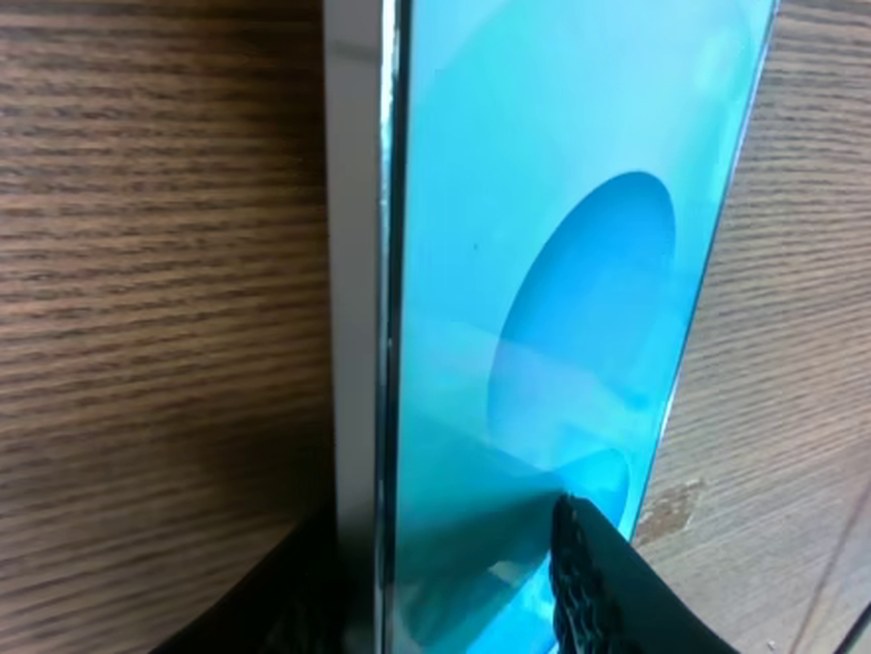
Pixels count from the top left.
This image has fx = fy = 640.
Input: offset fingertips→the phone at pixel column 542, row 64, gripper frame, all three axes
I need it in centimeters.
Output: Right 0.9 centimeters, up 6.5 centimeters, forward 0.0 centimeters.
